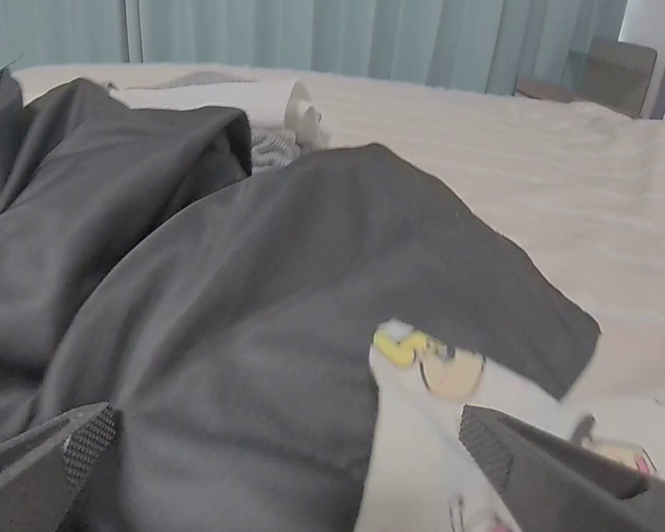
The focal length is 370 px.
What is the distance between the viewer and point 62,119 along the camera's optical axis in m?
0.146

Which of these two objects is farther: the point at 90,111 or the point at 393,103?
the point at 393,103

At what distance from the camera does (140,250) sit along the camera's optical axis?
0.103 metres

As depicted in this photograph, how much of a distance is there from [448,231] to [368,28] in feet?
3.670

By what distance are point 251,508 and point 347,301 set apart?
76 mm

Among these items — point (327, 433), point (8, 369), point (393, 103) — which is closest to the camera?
point (8, 369)

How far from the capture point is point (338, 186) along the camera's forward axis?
154 millimetres

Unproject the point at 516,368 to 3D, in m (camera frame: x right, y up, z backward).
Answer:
(0.077, -0.043, -0.147)

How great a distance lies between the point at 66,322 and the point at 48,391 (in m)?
0.019

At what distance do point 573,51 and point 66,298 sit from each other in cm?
162.1

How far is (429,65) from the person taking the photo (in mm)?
1123

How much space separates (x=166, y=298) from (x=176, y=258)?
14 mm

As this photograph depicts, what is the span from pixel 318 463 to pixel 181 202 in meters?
0.101

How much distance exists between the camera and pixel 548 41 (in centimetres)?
111.6

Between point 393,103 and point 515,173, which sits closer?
point 515,173

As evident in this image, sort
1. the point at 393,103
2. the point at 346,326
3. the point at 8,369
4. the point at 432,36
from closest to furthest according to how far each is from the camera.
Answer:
1. the point at 8,369
2. the point at 346,326
3. the point at 393,103
4. the point at 432,36

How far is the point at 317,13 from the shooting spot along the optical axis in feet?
3.285

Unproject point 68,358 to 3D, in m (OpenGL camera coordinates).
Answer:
(-0.064, -0.024, -0.077)

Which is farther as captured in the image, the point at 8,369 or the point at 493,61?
the point at 493,61

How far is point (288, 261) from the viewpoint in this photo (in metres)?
0.128

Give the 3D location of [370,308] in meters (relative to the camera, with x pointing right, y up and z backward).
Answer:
(0.014, -0.016, -0.138)

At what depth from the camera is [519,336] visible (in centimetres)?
16.1

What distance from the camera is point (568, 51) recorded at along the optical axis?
113.4 cm
